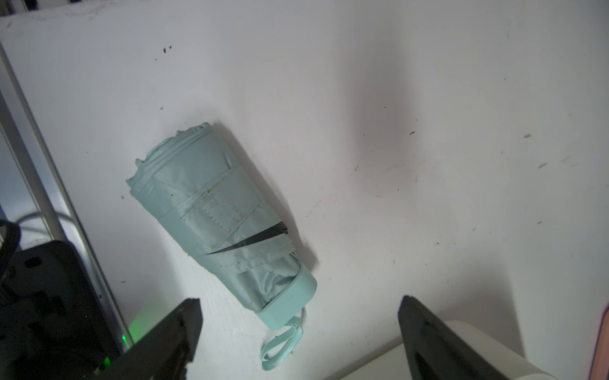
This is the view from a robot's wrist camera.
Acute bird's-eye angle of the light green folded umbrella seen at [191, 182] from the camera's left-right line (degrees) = 62
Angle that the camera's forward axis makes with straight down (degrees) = 13
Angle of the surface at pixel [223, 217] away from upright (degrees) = 74
